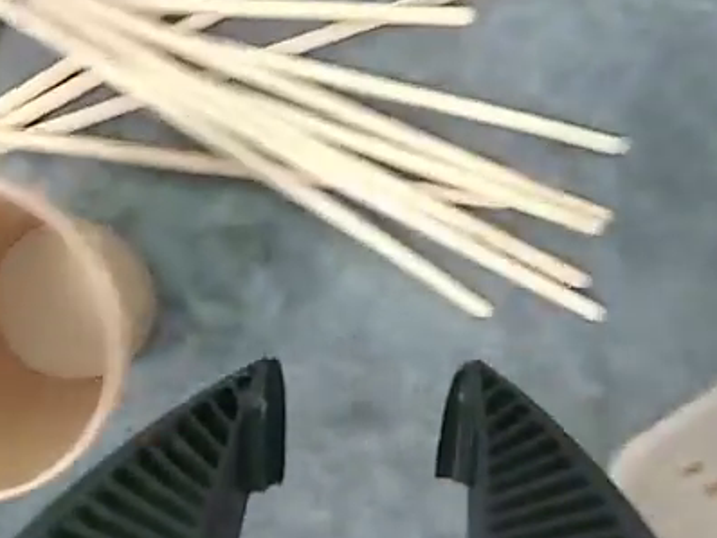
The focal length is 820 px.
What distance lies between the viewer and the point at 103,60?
0.264m

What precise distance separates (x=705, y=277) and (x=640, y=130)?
55 millimetres

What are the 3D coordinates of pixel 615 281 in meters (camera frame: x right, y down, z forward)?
(0.087, 0.004, 0.281)

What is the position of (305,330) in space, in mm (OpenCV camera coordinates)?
(-18, 21, 278)

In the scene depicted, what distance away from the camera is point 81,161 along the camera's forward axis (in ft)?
0.902

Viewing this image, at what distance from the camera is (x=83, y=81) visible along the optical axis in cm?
26.5

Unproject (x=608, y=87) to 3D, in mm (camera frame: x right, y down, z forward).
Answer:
(83, -61, 276)

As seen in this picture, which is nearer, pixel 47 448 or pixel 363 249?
pixel 47 448

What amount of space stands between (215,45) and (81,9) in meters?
0.045

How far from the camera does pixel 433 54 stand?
273mm

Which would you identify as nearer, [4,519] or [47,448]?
[47,448]

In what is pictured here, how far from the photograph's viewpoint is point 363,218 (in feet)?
0.904

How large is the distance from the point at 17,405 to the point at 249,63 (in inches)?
5.12

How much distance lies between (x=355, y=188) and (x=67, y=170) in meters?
0.099

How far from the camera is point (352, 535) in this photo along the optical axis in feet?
0.931

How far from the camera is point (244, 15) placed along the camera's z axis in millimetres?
269

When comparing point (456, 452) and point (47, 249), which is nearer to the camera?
point (456, 452)

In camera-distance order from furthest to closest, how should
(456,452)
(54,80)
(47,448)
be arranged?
(54,80) → (47,448) → (456,452)

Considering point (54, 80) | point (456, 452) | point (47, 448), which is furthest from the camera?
point (54, 80)

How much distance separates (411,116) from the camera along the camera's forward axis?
0.897ft

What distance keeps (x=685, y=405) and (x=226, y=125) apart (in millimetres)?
182

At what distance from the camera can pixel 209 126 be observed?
26.6 cm
